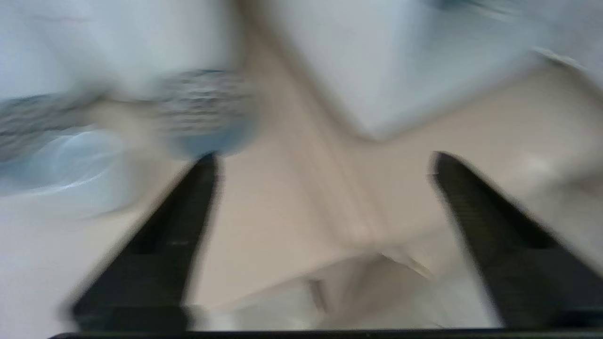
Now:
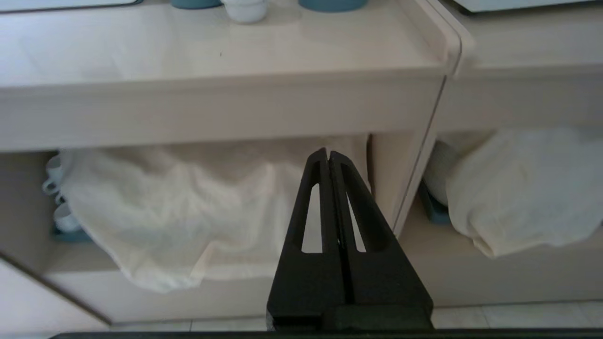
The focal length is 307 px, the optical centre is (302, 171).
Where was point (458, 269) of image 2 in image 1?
[403, 287]
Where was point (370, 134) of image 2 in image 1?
hidden
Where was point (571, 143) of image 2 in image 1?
hidden
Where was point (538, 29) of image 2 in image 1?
[430, 146]
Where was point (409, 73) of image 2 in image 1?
[315, 269]
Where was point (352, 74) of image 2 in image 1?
[255, 293]
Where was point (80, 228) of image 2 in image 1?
out of view
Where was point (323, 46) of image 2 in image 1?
[214, 247]
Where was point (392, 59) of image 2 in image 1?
[293, 255]
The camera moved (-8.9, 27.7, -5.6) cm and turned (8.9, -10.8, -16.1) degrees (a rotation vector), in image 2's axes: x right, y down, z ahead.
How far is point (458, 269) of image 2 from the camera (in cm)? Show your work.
In image 1: (403, 287)
Lens distortion: small
With the camera's turn undone = (403, 287) rotated by (-8.9, 10.8, 16.1) degrees = (433, 394)
Parallax in y = 394 - 269 = 125 px
Pixels from centre = 394 - 171 = 223 px
Depth = (focal length * move down - pixels from centre * move ahead) / parallax = (307 * 27.7 - 223 * (-5.6)) / 125 = (8503.9 - (-1248.8)) / 125 = 9752.7 / 125 = 78.0 cm
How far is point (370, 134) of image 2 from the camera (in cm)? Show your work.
In image 1: hidden, so can't triangulate
Depth ~ 70.4 cm
